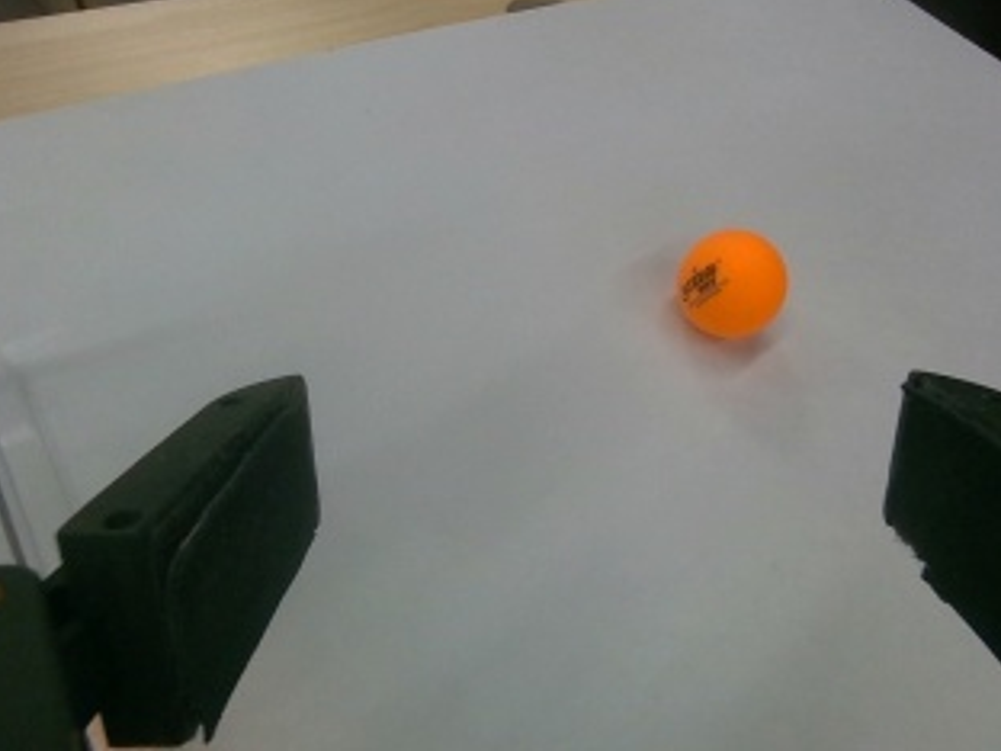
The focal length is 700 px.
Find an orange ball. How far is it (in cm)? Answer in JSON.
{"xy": [733, 271], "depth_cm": 24.1}
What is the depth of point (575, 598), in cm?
20.0
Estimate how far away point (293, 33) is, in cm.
36.9
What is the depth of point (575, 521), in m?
0.214
